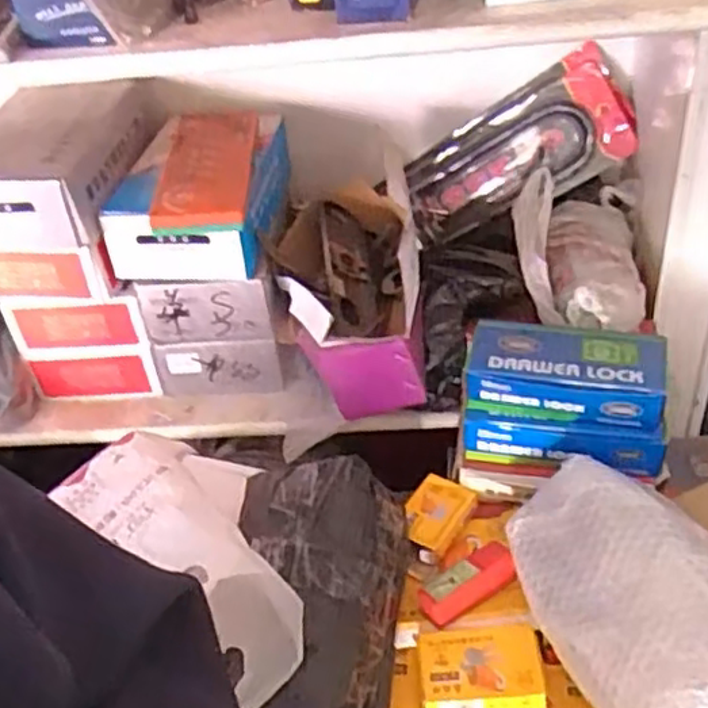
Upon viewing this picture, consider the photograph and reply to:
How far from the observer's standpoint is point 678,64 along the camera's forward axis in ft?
2.940

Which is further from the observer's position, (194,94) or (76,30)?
(194,94)

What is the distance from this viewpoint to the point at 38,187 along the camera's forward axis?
0.705 m

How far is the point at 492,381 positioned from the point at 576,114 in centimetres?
36.0

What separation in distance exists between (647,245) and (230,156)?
433 mm

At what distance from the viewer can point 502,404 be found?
0.731 meters

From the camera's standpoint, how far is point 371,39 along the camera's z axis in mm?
617

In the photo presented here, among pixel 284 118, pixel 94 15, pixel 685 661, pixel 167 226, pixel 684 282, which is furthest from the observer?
pixel 284 118

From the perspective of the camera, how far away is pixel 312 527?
663mm

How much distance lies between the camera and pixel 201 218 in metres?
0.712

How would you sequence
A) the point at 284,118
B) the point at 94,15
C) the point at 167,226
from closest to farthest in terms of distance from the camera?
1. the point at 94,15
2. the point at 167,226
3. the point at 284,118

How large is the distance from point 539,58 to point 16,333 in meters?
0.621

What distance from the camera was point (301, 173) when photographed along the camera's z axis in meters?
0.934

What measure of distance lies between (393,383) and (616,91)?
44.0 cm

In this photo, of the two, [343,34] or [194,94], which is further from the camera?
[194,94]

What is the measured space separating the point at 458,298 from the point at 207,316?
0.250 m

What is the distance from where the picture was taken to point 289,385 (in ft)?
2.935

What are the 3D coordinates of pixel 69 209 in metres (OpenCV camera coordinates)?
(-0.251, -0.128, 0.720)

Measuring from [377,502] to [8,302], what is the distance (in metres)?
0.419

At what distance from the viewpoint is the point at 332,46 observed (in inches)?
24.90

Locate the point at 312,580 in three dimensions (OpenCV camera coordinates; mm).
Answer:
(-32, 174, 629)

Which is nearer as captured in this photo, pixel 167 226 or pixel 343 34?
pixel 343 34

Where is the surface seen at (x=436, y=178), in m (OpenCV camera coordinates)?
(0.095, -0.202, 0.935)
